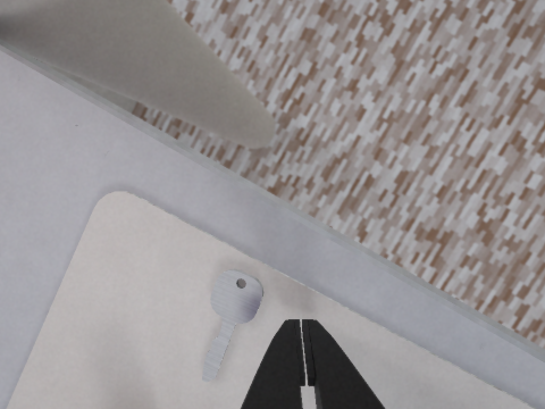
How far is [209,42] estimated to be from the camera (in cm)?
86.2

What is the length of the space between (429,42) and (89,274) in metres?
0.809

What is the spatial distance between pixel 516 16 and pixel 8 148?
88.8 cm

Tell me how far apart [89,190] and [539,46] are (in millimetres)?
878

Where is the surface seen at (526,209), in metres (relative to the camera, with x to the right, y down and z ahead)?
(0.488, 0.010, 0.779)

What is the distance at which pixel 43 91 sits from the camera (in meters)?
0.176

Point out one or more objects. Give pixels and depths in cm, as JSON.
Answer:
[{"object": "key", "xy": [232, 312], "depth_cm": 16.2}]

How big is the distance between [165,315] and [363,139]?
2.343 ft

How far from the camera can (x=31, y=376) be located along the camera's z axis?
0.594 feet

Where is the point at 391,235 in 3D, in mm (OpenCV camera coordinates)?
(241, 64, 821)

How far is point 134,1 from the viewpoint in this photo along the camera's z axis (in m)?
0.257

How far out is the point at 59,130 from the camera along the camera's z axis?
0.176 meters

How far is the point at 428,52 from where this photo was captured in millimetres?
794

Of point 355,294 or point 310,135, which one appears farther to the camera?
point 310,135

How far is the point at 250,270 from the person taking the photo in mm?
163

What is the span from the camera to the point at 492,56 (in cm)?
77.6
